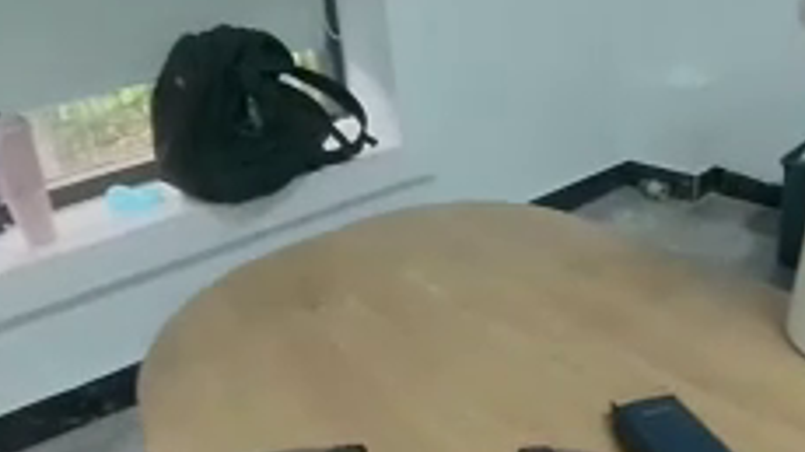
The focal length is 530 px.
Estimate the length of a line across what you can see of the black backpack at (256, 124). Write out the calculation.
True span ≈ 32.9 cm
Edge pixels: (228, 26), (276, 191)
Apparent span = √((276 - 228)² + (191 - 26)²) = 172 px
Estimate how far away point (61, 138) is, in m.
1.084
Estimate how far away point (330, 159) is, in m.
1.134
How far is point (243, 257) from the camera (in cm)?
108.0
